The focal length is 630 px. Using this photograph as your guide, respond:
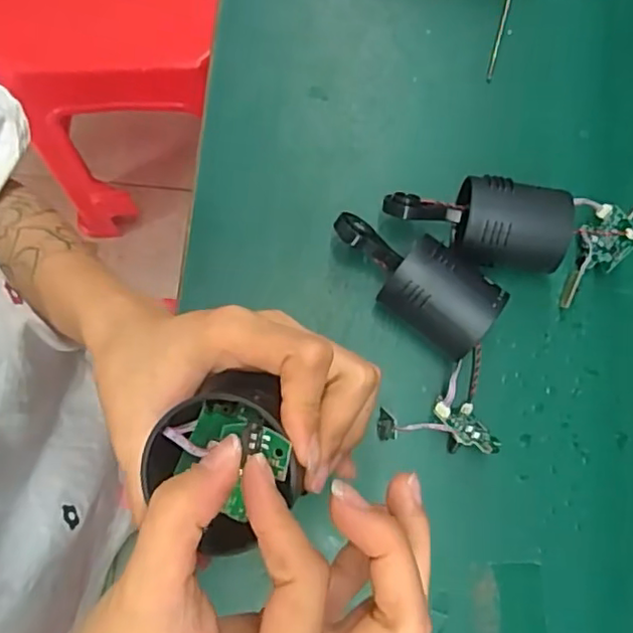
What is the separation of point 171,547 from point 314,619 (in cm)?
4.7

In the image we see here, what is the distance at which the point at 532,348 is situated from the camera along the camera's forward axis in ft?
1.381

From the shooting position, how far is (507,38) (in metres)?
0.462

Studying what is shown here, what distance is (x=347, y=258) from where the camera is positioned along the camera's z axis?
0.433 metres

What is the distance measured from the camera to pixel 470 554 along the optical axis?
1.299ft

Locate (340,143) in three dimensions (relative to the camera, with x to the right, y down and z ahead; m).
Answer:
(0.019, -0.126, 0.448)

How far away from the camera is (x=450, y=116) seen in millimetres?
450

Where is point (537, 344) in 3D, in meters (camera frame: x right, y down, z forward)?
(0.152, 0.019, 0.422)

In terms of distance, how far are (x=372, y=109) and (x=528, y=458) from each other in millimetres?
268

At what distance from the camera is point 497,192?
385 mm

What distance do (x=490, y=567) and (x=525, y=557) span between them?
2.3 cm

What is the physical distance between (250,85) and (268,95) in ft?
0.049

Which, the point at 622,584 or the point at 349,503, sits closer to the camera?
the point at 349,503

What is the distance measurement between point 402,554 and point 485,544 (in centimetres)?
23.4

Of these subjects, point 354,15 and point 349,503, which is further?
point 354,15

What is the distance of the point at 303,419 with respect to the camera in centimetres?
21.3

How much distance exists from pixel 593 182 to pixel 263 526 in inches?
14.57

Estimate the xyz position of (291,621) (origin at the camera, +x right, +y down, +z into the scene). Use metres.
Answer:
(-0.006, 0.086, 0.181)

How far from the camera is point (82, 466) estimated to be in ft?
1.263

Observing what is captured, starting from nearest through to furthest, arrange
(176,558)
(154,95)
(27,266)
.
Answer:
(176,558) < (27,266) < (154,95)

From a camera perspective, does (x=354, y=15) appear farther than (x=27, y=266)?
Yes

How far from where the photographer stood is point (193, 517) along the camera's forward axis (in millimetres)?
195

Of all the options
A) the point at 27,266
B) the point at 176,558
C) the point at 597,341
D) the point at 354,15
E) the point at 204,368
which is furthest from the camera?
the point at 354,15
